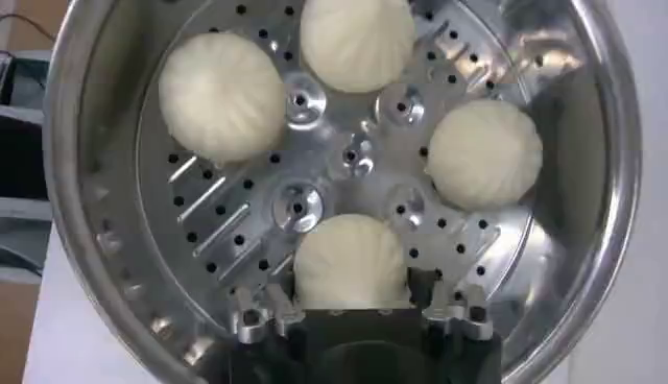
more distant of the point at (515, 270) / the point at (71, 305) - The point at (71, 305).
sensor-to-point at (113, 257) distance - 0.163 metres.
camera proximity the point at (243, 77) vs the point at (23, 362) - The point at (243, 77).
the point at (515, 270) → the point at (71, 305) length - 0.417 metres.
distance from the point at (601, 142) to the point at (269, 352) - 0.207 metres.
the point at (601, 142) depth - 0.191 metres.
the point at (269, 352) depth value - 0.118 metres.
